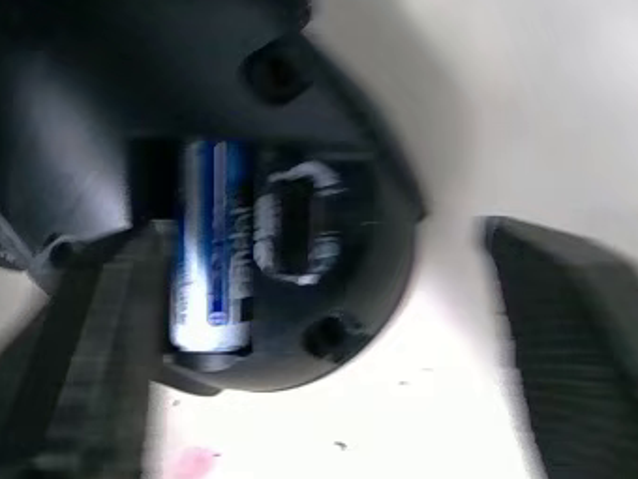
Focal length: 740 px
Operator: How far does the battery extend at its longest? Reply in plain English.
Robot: The real-world length of the battery comes to approximately 35 millimeters.
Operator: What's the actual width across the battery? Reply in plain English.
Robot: The true width of the battery is 12 millimeters.
